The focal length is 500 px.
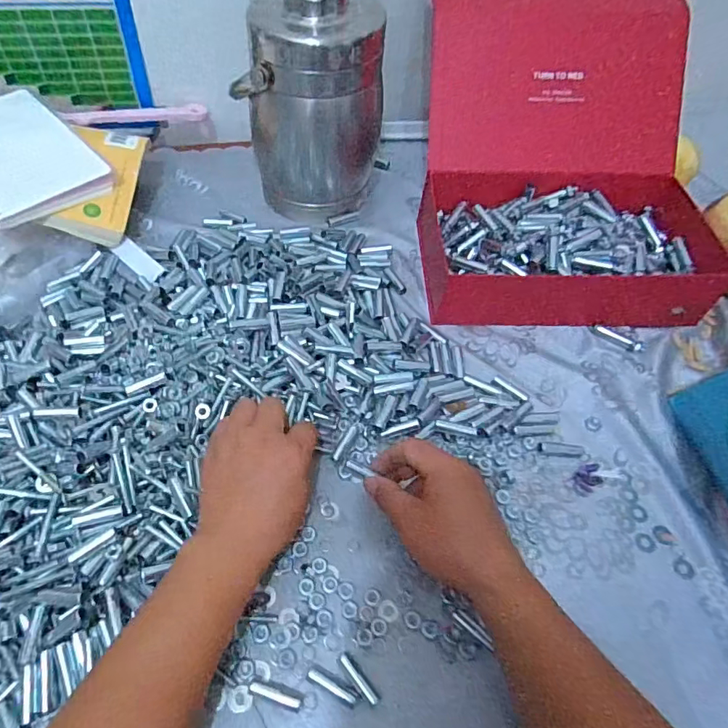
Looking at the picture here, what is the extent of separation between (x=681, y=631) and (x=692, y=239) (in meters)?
0.424

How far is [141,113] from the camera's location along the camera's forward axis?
706mm

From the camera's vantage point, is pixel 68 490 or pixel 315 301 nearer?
pixel 68 490

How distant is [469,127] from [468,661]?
1.867 feet

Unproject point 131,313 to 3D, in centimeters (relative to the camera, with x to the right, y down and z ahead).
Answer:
(-24.3, -5.3, 49.8)

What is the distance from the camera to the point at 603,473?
48.6 centimetres

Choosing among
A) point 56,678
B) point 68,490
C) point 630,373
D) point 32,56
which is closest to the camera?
point 56,678

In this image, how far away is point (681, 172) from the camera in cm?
71.5

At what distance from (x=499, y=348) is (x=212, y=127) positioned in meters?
0.541

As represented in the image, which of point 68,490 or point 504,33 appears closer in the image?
point 68,490

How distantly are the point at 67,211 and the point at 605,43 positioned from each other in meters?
0.648

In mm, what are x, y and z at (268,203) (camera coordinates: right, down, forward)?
(-134, -221, 688)

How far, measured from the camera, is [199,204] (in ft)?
2.219

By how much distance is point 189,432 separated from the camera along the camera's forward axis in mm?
429

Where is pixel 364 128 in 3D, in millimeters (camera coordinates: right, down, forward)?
(-3, -283, 612)

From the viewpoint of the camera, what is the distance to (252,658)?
0.362 metres

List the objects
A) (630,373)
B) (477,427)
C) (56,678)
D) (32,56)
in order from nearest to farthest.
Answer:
(56,678) < (477,427) < (630,373) < (32,56)

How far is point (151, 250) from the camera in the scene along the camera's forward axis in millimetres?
586

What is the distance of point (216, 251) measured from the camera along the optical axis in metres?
0.591

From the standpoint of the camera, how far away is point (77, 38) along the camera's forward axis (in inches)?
24.62

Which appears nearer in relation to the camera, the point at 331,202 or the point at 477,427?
the point at 477,427

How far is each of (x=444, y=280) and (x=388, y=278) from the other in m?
0.066

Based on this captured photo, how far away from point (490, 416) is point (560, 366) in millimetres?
114
